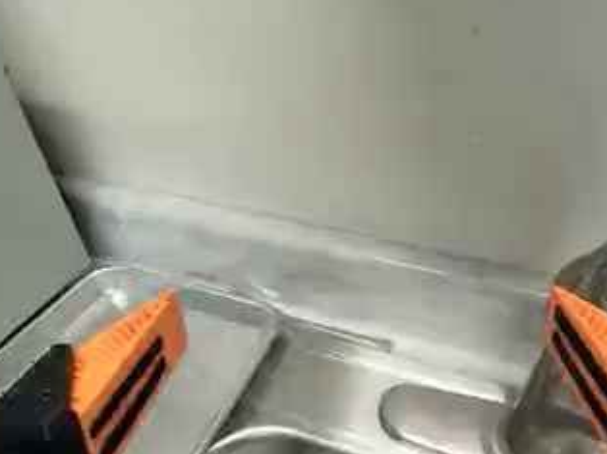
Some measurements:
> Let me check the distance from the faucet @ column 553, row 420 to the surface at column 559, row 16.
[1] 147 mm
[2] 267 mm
2
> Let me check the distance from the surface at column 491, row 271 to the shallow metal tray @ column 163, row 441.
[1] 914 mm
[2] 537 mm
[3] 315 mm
3
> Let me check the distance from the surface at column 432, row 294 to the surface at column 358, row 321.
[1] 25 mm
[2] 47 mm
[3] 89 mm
3
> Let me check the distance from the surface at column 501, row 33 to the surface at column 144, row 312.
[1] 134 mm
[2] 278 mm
2
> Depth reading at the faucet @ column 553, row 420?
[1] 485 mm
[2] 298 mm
2
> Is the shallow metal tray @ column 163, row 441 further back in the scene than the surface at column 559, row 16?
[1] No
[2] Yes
2
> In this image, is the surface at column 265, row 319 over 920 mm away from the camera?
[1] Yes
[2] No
2
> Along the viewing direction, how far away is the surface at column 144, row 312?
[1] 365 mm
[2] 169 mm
2
